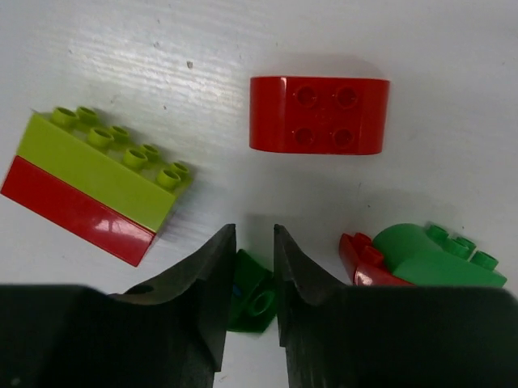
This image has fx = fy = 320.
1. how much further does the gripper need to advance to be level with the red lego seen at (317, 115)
2.8 centimetres
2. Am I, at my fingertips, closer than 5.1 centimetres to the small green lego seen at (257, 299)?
yes
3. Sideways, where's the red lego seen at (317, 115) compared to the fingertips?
right 2.7 centimetres
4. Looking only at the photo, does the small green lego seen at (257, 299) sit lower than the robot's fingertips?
yes
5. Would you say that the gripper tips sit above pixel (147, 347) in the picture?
yes
